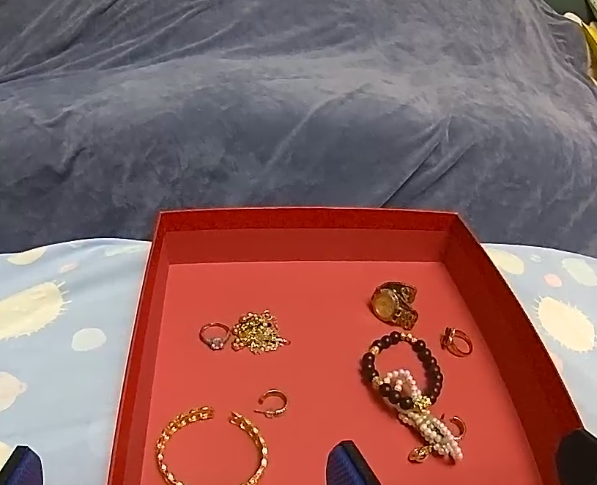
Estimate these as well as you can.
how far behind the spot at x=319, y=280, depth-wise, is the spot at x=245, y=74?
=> 513 mm
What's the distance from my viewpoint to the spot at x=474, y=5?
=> 1179 mm
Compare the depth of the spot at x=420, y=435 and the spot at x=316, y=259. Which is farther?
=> the spot at x=316, y=259
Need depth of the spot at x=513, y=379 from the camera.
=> 271 mm
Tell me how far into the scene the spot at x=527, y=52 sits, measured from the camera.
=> 1137 mm
